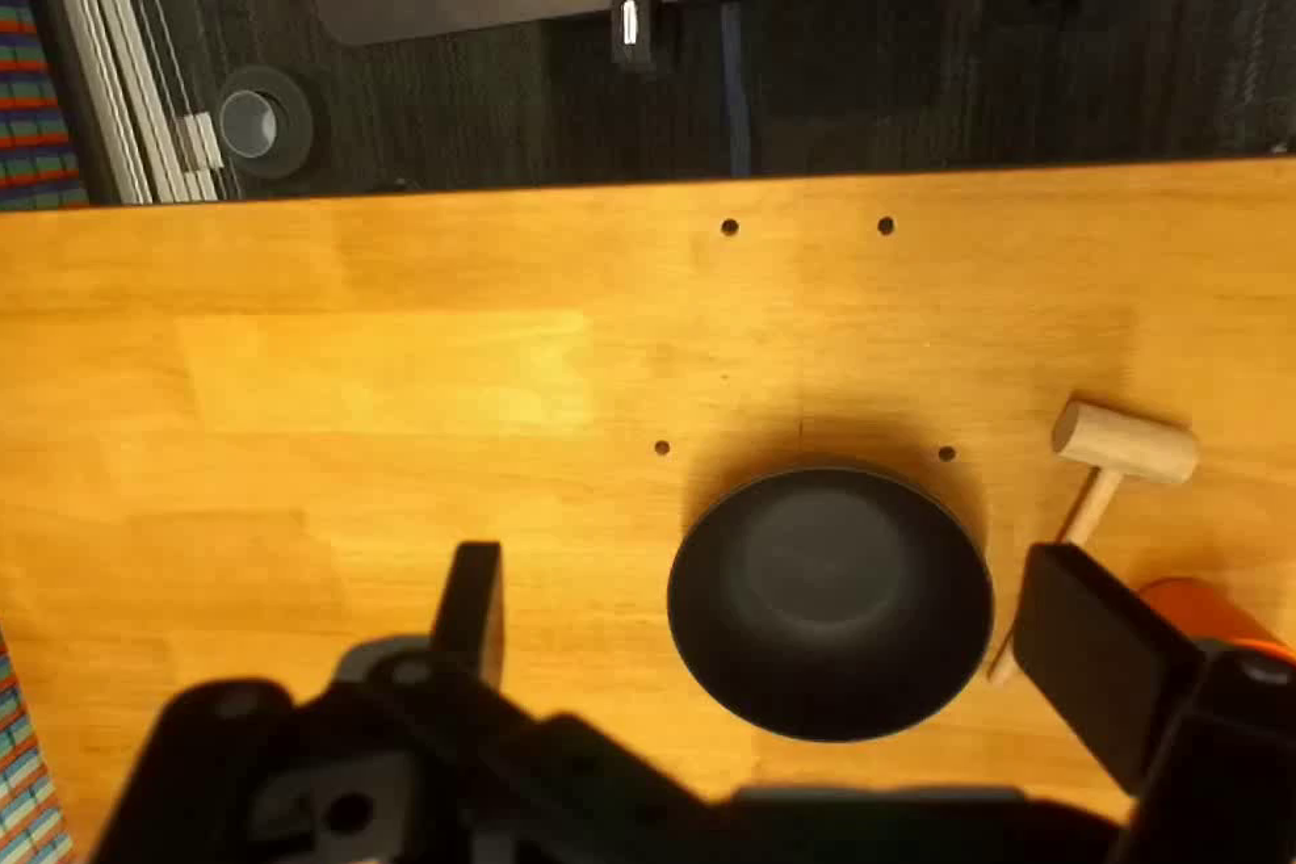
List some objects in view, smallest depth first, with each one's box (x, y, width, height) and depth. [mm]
- wooden mallet: [989, 400, 210, 284], 485 mm
- black bowl: [667, 469, 326, 273], 584 mm

